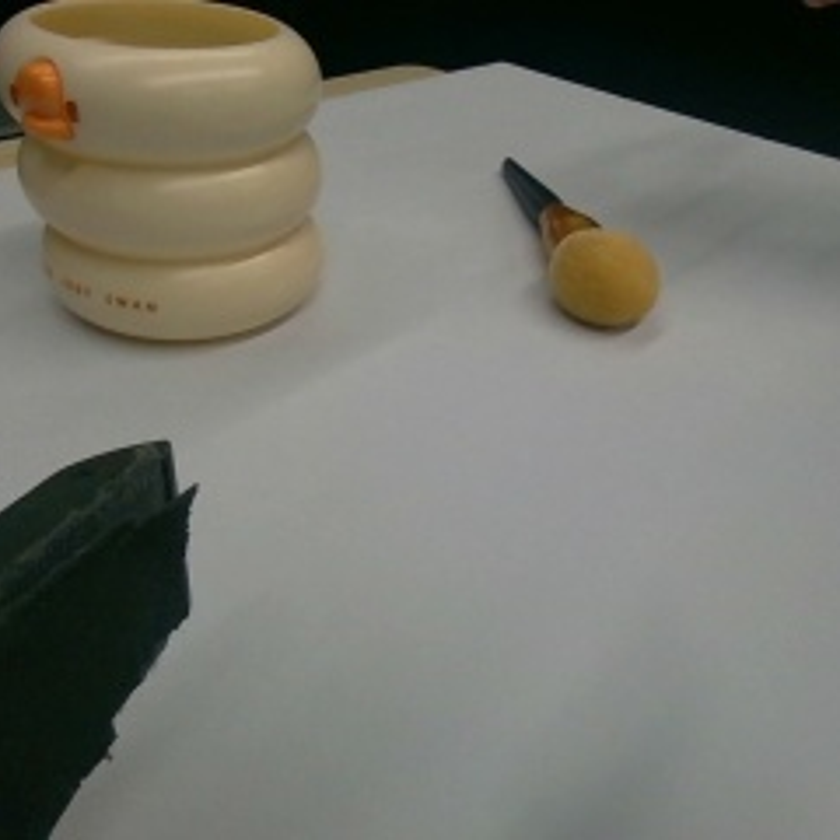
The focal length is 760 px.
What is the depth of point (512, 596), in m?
0.206
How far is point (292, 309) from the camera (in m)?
0.298
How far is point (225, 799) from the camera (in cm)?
15.6
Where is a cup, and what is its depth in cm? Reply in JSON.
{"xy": [159, 92], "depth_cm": 22.4}
